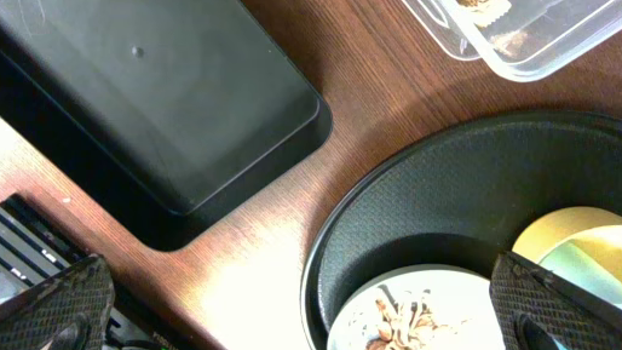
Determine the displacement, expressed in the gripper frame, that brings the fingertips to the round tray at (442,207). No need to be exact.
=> 12 centimeters to the right / 13 centimeters down / 20 centimeters forward.
